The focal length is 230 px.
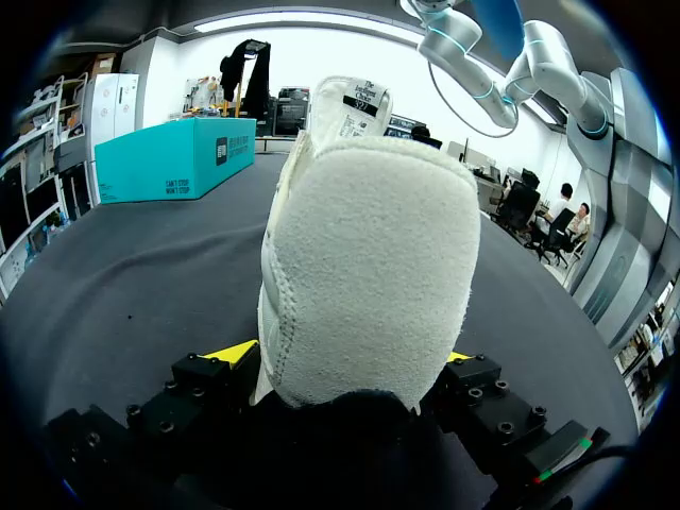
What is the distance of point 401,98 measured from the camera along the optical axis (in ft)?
7.927

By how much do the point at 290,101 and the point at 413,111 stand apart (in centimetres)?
169.0

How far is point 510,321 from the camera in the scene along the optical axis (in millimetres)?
172

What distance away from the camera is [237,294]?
0.160m

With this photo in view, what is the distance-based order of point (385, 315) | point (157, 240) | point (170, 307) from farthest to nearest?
point (157, 240) → point (170, 307) → point (385, 315)

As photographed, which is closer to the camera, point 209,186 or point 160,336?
point 160,336

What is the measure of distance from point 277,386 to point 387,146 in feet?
0.251

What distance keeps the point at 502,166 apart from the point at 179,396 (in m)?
4.477

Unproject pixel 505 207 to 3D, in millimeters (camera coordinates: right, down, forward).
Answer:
(2365, -746, 2467)

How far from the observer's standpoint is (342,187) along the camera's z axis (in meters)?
0.047

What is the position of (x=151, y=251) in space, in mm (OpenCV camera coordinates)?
(-202, -10, 182)

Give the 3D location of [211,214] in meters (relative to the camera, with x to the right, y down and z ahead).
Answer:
(-0.175, -0.064, 0.273)

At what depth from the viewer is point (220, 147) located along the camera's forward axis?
1.175 ft

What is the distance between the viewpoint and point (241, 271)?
0.184 meters

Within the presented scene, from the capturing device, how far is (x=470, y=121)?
2554mm

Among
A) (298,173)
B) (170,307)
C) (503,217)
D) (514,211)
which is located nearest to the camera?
(298,173)

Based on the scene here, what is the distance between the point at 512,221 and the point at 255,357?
11.240 ft

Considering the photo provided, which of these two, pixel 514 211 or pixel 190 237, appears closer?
pixel 190 237

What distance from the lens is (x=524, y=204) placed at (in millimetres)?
2154

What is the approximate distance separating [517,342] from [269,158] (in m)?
0.790

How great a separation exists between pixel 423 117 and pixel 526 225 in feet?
7.345

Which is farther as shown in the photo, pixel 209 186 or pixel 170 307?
pixel 209 186

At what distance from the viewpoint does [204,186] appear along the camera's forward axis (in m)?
0.330
